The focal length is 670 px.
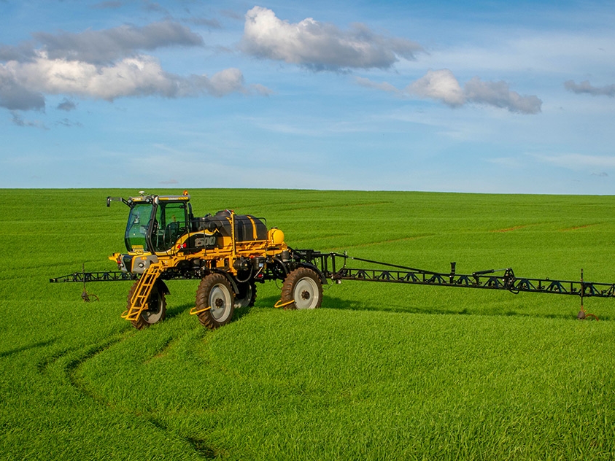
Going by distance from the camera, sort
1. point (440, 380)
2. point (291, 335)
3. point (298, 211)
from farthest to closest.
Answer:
1. point (298, 211)
2. point (291, 335)
3. point (440, 380)

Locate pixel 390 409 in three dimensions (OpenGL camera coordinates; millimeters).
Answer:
(1316, -2837, -10670)

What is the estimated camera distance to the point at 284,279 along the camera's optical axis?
20366 mm

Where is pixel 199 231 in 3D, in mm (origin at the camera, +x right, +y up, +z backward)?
(-2960, -31, -18377)

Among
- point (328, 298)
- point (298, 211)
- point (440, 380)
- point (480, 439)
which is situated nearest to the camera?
point (480, 439)

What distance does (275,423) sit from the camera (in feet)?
34.4

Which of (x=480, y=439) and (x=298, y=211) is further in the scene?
(x=298, y=211)

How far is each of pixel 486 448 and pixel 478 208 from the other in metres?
64.4

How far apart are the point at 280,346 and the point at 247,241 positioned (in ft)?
18.2

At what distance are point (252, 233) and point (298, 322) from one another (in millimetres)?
4453

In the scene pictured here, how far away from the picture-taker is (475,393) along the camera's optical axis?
1116cm

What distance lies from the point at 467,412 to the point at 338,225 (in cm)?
4200

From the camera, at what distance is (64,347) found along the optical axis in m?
15.6

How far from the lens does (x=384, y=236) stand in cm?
4706

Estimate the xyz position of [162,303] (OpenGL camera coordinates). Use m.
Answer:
(-3.89, -1.95, -17.97)

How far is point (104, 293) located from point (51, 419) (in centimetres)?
1894

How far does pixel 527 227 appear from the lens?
55.7 metres

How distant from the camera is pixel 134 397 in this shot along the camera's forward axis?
39.4ft

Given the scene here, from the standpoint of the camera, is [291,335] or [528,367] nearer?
[528,367]

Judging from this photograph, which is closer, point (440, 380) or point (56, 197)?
point (440, 380)

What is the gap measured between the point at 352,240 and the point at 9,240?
870 inches

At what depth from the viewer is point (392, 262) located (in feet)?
120

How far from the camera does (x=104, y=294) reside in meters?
29.1
